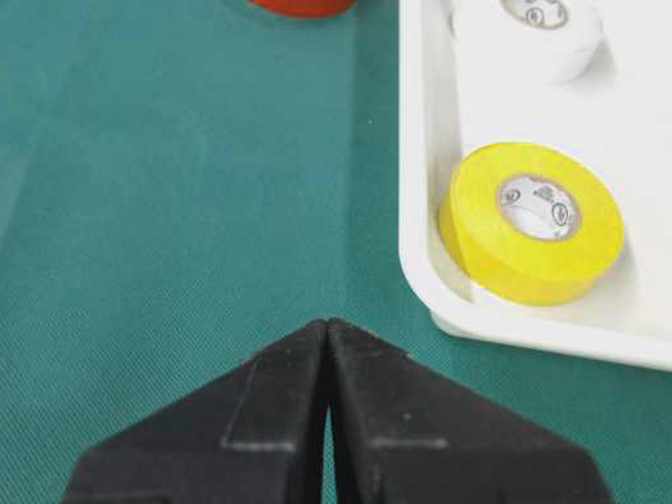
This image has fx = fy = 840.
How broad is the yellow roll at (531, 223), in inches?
Approximately 2.8 inches.

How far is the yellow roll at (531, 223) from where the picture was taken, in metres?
It's roughly 0.338 metres from the lens.

